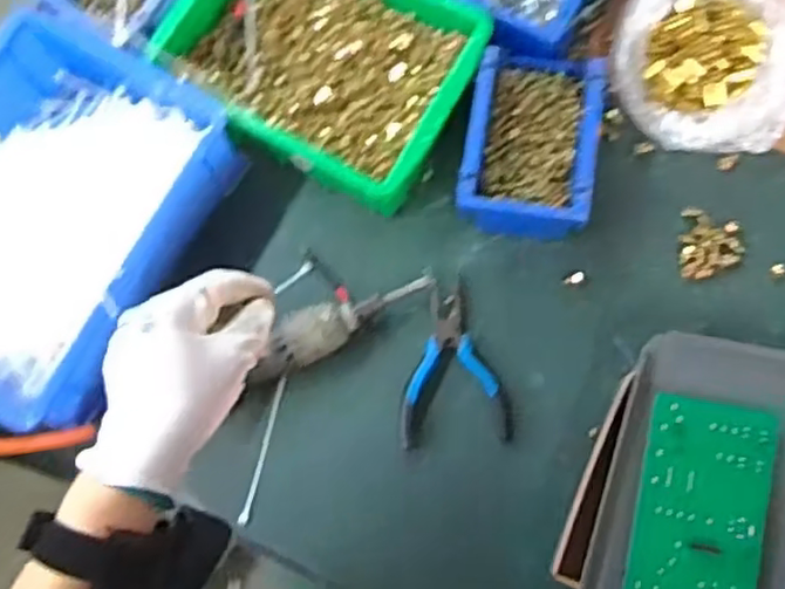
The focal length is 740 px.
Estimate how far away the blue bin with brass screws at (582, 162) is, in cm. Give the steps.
Opposite edges: (542, 59), (518, 235)
Real size parallel to the image plane ~ 15.0 cm
Apparent size = sqrt((542 - 518)**2 + (235 - 59)**2) = 178 px
Depth = focal length * real size / apparent size = 740 * 15.0 / 178 = 62.4 cm
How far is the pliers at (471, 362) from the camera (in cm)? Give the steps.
Opposite edges: (459, 279), (407, 449)
Real size parallel to the image plane ~ 15.0 cm
Apparent size = sqrt((459 - 407)**2 + (449 - 279)**2) = 178 px
Depth = focal length * real size / apparent size = 740 * 15.0 / 178 = 62.4 cm
